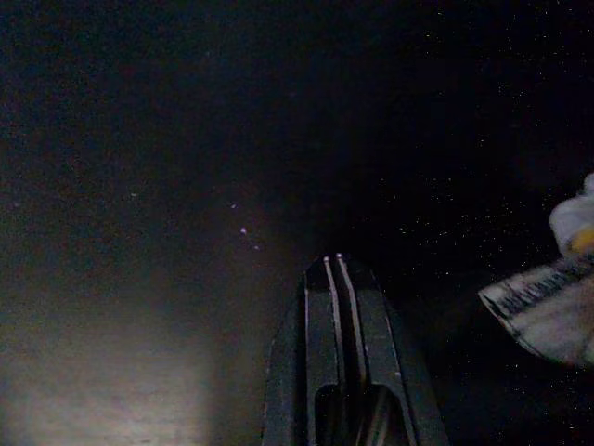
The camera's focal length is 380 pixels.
[request] Depth of point x=300, y=292 from the viewer, in cm? No need to be exact. Tell me briefly.
[reply] Around 8 centimeters.
[request] Tell which is farther away: point x=380, y=398 or point x=312, y=177. Answer in a sentence.
[reply] Point x=312, y=177 sits farther back.
[request] What depth would a depth sensor at the camera report for point x=67, y=222, in cm? No need to be exact. Tell me briefly.
[reply] Roughly 10 centimeters from the viewpoint.
[request] How distant is point x=357, y=135 from point x=73, y=130, in cm? No need to be exact. Tell me briefly.
[reply] Best guess: 6 centimeters.
[request] Could you estimate how far point x=357, y=135 is from the camera, in cm? No need to be exact. Answer in a sentence.
[reply] That's 8 centimeters.
[request] Find the real distance, not the image one, between point x=402, y=57 and point x=312, y=177. [cm] No need to be exact. Answer in a sentence.
[reply] It comes to 3 centimeters.
